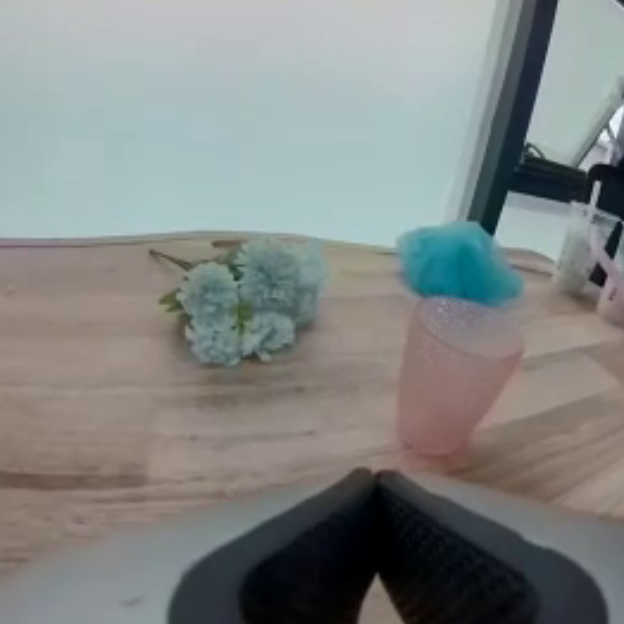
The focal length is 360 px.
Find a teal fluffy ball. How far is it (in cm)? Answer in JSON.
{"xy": [456, 260], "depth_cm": 47.0}
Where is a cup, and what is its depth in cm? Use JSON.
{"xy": [456, 375], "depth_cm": 20.1}
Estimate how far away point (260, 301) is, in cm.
28.3
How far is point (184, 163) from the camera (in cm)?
75.5
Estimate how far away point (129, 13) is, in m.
0.560
